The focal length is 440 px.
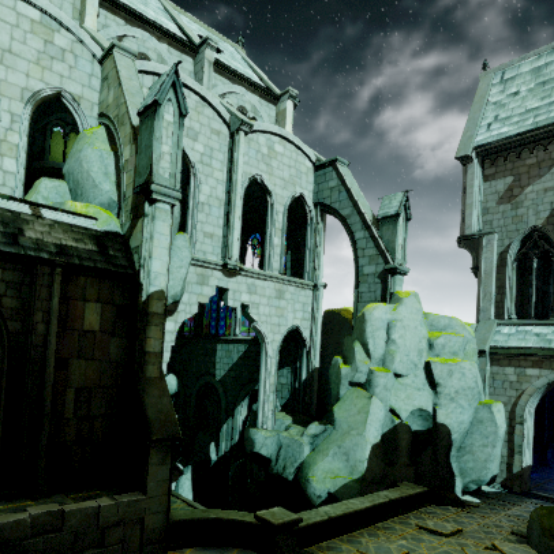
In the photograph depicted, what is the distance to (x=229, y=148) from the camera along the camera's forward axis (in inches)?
797

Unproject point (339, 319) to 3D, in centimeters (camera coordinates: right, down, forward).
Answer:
(318, 239, 2326)

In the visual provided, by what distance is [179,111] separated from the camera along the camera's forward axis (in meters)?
12.9

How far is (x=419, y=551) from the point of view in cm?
1167

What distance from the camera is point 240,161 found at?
1992 cm

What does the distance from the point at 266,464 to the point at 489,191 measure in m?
17.2

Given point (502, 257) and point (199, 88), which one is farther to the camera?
point (502, 257)

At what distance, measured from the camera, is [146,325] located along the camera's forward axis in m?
11.5

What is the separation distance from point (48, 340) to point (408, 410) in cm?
1377

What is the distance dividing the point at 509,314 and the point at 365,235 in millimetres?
7688

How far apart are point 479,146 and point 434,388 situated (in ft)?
41.5

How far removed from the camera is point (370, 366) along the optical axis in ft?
59.1

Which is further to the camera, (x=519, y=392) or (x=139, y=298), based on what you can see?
(x=519, y=392)

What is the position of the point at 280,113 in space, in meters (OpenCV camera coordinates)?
(0.04, -9.33, 27.39)

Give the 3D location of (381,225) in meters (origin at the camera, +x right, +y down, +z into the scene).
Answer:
(4.68, -2.18, 21.09)

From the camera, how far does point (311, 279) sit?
76.4 ft

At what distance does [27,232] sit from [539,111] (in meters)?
22.7

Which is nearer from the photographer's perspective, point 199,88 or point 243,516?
point 243,516

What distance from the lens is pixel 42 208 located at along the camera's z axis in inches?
462

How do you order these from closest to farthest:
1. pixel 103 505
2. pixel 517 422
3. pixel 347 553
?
pixel 103 505, pixel 347 553, pixel 517 422

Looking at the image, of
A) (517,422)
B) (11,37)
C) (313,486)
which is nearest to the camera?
(11,37)

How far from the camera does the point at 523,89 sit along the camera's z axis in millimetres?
24289

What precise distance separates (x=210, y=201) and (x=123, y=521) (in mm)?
13414
